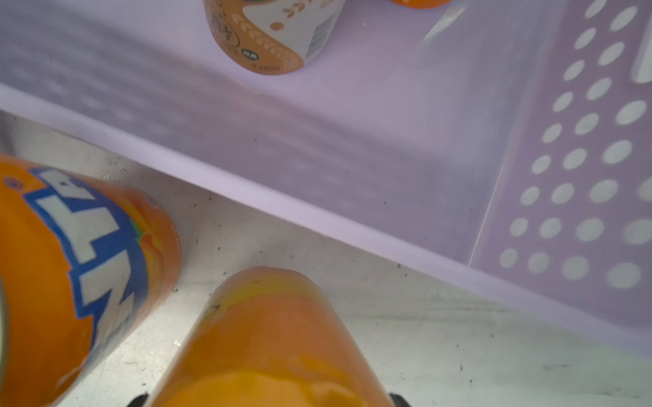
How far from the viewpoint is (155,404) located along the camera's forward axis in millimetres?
53

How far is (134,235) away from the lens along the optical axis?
3.62 inches

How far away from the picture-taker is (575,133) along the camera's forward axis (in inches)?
6.57

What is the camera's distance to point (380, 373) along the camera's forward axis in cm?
17.8

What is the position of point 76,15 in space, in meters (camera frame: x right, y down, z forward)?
(-0.130, -0.092, 0.151)

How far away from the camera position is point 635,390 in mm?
211

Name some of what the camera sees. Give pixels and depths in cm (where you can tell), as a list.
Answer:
- upright orange can (268, 380)
- lilac basket (317, 169): 17.5 cm

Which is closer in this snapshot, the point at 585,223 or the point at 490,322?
the point at 585,223

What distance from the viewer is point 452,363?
0.188m

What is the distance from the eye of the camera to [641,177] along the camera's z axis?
0.134 metres

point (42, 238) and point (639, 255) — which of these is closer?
point (42, 238)

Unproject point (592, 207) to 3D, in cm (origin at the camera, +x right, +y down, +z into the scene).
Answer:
(10.2, 0.3, 14.5)

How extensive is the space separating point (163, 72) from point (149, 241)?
0.322 feet

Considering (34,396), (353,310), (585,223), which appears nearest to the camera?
(34,396)

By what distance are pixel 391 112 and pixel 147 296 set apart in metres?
0.150

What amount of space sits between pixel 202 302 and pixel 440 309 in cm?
13.3

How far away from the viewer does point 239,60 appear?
6.29 inches

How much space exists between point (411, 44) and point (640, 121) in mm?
99
